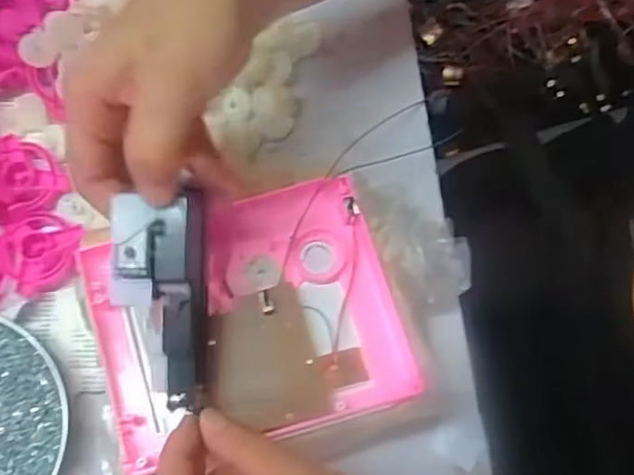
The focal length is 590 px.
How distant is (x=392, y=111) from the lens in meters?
0.423

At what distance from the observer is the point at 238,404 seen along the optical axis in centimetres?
30.1

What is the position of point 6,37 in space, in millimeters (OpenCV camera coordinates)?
(-207, -131, 394)

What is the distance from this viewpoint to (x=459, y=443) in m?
0.341

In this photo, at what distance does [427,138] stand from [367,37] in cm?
9.4

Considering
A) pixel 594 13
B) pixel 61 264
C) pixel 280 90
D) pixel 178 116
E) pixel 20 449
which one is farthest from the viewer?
pixel 594 13

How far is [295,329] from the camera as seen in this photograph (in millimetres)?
324

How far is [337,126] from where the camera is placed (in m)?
0.414

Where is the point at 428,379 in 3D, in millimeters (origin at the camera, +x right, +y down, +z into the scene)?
(58, 77, 314)

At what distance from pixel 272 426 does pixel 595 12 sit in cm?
61.7

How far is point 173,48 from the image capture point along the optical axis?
24.0 centimetres

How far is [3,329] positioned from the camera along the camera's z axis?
327 mm

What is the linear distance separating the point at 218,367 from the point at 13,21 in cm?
27.4

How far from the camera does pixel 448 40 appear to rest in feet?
2.502

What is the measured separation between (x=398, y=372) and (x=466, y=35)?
54.8cm

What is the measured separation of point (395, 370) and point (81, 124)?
7.84 inches

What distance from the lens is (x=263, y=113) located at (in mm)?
409

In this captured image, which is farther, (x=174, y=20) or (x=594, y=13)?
(x=594, y=13)

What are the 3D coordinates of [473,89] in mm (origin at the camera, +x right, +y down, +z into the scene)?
(173, -163, 738)

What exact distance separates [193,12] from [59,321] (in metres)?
0.203

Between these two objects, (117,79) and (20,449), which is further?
(20,449)

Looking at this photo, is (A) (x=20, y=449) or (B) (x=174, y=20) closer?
(B) (x=174, y=20)

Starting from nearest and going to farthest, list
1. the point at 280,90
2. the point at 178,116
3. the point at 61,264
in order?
the point at 178,116, the point at 61,264, the point at 280,90
